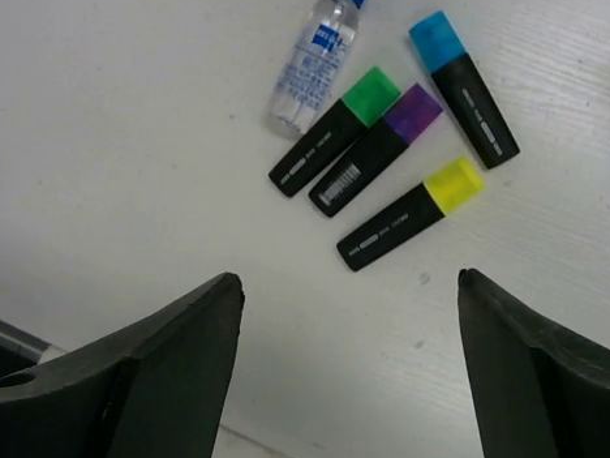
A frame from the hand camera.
Starting from the centre of the picture, which direction leads toward the blue cap at <435, 41>, left or right? Format: JSON
Answer:
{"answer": "right"}
If you crop this photo a little at a time from the bottom edge, which of the blue cap at <435, 41> or the purple cap at <415, 110> gets cut off first? Format: JSON
Answer:
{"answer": "the purple cap"}
